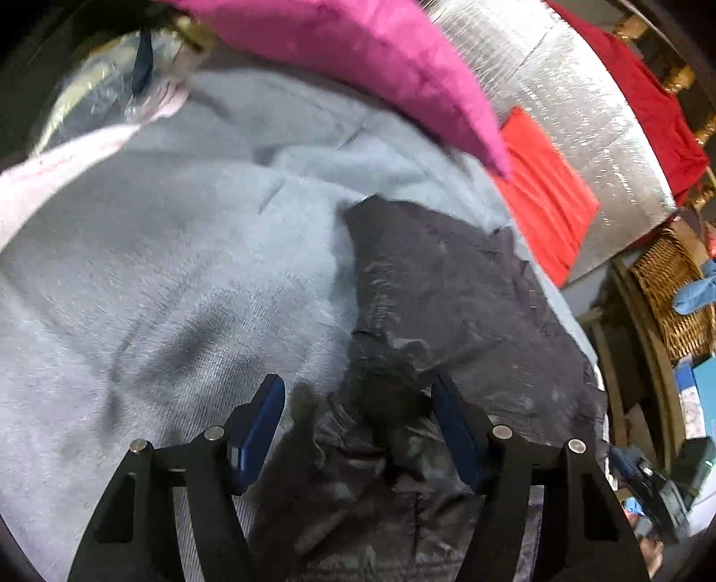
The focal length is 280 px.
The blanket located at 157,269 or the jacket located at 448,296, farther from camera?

The jacket.

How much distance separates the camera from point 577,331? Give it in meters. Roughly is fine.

0.51 m.

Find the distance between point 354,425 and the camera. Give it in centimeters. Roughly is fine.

13 cm.

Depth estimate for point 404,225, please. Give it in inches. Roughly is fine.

9 in.

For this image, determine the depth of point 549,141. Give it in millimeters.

530 mm.

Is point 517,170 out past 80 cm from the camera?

No.

